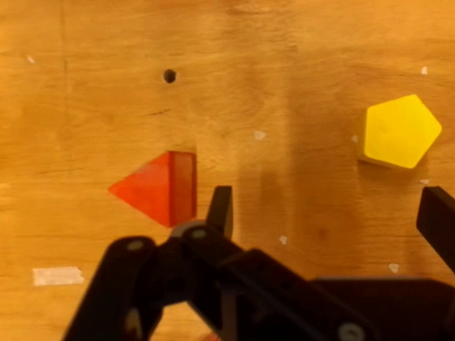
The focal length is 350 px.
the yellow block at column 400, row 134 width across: 3.9cm
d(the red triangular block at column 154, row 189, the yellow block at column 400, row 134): 14.2cm
